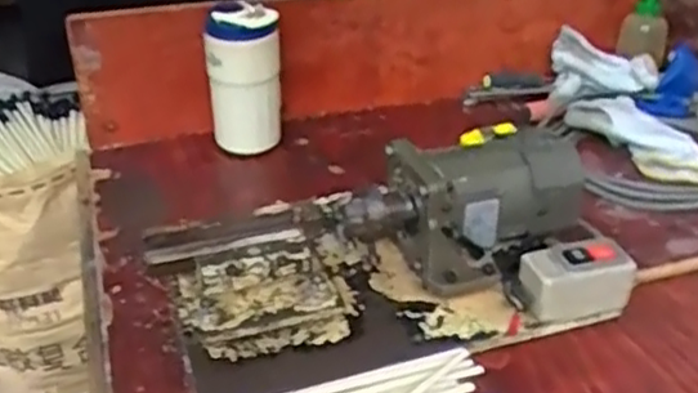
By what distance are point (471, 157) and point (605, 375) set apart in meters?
0.202

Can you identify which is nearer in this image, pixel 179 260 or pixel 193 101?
pixel 179 260

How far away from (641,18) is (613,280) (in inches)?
20.67

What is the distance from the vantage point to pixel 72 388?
1.080m

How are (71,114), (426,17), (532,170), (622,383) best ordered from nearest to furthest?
(622,383) → (532,170) → (426,17) → (71,114)

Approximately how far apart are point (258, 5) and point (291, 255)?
31.1cm

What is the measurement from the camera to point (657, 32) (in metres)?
1.039

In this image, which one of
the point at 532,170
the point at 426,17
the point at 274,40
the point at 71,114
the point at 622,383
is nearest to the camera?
the point at 622,383

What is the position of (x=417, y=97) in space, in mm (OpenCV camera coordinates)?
(88, -127, 1028)

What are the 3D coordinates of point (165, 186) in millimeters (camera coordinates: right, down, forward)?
(-204, -11, 886)

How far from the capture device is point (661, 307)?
674 mm

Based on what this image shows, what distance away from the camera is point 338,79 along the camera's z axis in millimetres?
999

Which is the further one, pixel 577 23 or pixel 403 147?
pixel 577 23

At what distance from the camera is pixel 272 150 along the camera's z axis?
89.8 centimetres

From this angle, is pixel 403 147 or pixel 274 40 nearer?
pixel 403 147

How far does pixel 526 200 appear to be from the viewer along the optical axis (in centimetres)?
67.7

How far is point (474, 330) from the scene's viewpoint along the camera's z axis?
0.637 meters

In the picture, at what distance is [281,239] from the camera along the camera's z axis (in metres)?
0.640

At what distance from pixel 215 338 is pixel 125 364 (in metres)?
0.077

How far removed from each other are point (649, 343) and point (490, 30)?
0.492 meters

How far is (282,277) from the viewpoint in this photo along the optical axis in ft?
2.118

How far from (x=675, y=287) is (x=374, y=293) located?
25.8 cm

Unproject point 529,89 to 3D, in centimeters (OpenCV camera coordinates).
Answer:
(23.1, -13.7, 103.4)
